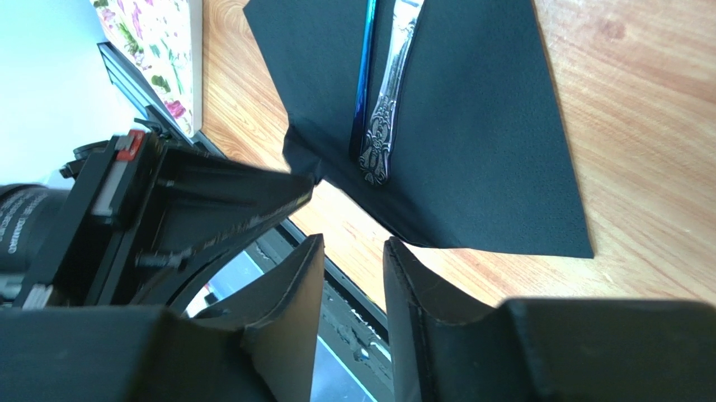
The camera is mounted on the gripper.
To align with the gripper, the black paper napkin at pixel [481, 193] must be shifted in the image frame to the left.
the location of the black paper napkin at pixel [481, 193] relative to the silver knife at pixel [376, 148], in camera left/right, up/down, forward/back: 2.1 inches to the right, 1.1 inches down and 1.6 inches back
